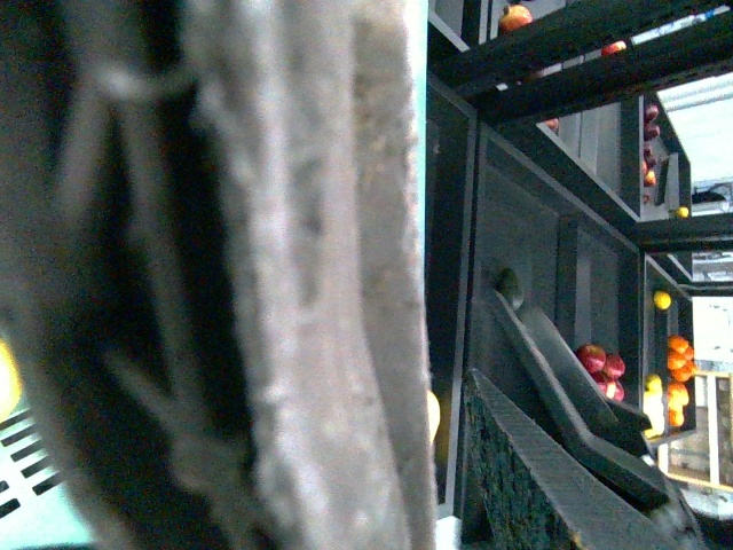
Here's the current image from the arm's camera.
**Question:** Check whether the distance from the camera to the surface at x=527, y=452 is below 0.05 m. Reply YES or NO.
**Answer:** NO

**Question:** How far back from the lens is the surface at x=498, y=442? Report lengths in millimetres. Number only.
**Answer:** 83

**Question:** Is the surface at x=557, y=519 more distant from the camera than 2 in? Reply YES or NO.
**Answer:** YES

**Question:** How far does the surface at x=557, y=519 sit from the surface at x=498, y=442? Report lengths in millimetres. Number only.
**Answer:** 20

